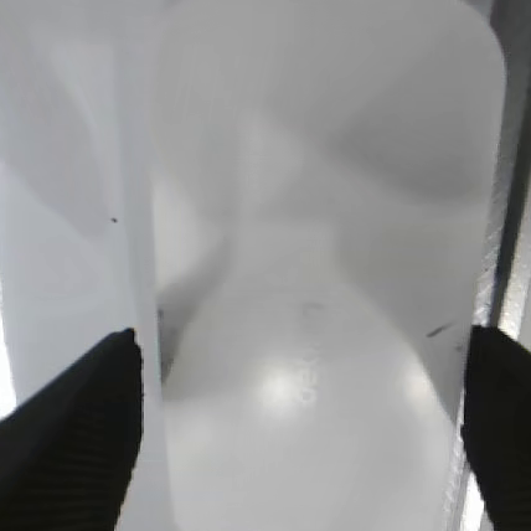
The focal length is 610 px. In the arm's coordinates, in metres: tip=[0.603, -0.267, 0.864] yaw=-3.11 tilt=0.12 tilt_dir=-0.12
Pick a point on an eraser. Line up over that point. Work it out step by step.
Eraser: at (321, 276)
Going straight down, the gripper lands at: (299, 367)
Gap right in the image ≈ 0.005 m
Gap up in the image ≈ 0.023 m
Image right, in the arm's axes = (cos(yaw), sin(yaw)) = (cos(-3.11), sin(-3.11)) = (-1.000, -0.032)
Image up, in the arm's axes = (-sin(yaw), cos(yaw)) = (0.032, -1.000)
Move = gap right × image right + gap up × image up = 0.005 × (-1.000, -0.032) + 0.023 × (0.032, -1.000) = (-0.004, -0.023) m
New position = tip + move = (0.603, -0.267) + (-0.004, -0.023) = (0.599, -0.290) m
Distance to move = √((-0.004)² + (-0.023)²) = 0.023 m
Lined up before the move (within 0.02 m)? 0.023 ≥ 0.02, so no
